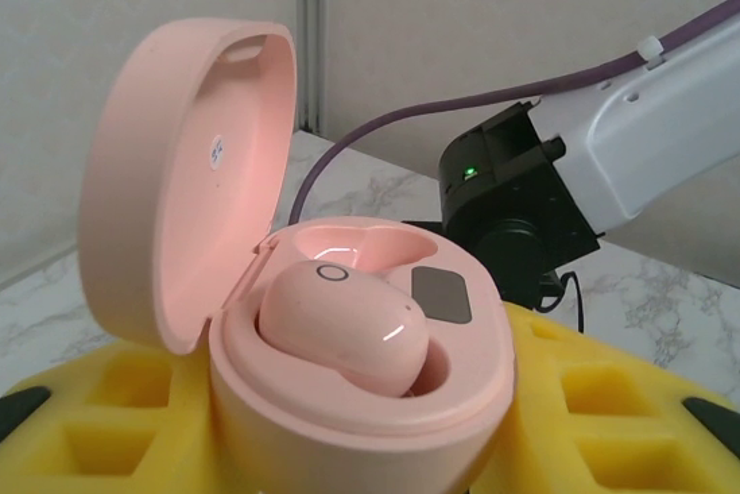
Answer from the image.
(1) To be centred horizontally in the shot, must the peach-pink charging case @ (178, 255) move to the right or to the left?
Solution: right
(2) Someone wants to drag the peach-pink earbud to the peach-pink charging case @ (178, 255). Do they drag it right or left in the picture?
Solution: left
